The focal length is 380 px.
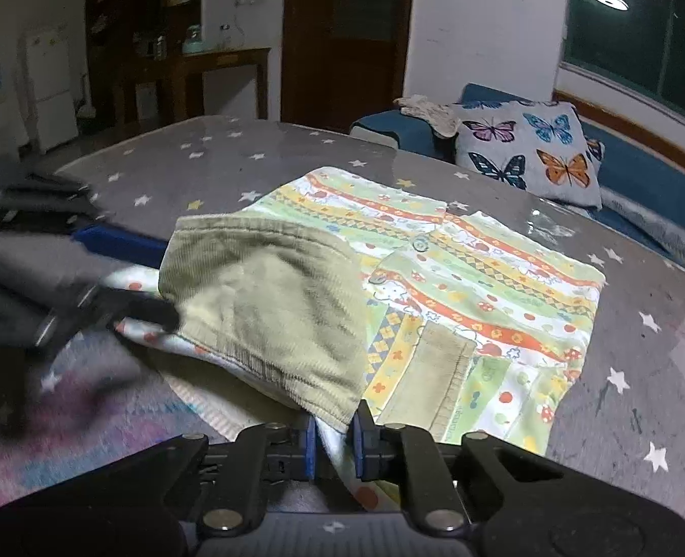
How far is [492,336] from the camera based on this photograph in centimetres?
24.8

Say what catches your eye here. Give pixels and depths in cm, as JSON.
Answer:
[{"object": "butterfly pillow", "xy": [531, 149], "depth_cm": 128.9}]

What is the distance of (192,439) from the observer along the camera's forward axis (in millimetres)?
84

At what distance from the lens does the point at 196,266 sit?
0.161 m

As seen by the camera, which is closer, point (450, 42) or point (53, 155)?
point (450, 42)

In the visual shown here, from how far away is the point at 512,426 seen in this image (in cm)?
18.4

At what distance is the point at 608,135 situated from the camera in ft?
4.315

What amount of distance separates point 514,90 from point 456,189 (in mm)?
1573

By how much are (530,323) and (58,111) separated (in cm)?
456.7

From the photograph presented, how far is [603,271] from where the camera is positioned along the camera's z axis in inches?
13.86

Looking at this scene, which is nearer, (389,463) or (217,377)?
(389,463)

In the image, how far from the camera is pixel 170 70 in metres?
1.736

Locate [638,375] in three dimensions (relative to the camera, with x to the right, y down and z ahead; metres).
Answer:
(0.242, 0.071, 0.230)

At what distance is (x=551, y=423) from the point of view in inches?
7.28

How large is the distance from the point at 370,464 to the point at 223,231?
0.358ft

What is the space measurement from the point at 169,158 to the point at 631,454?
2.123 feet

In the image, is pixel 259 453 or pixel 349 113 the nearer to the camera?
pixel 259 453

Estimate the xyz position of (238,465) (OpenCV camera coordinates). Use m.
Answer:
(-0.022, 0.040, 0.072)
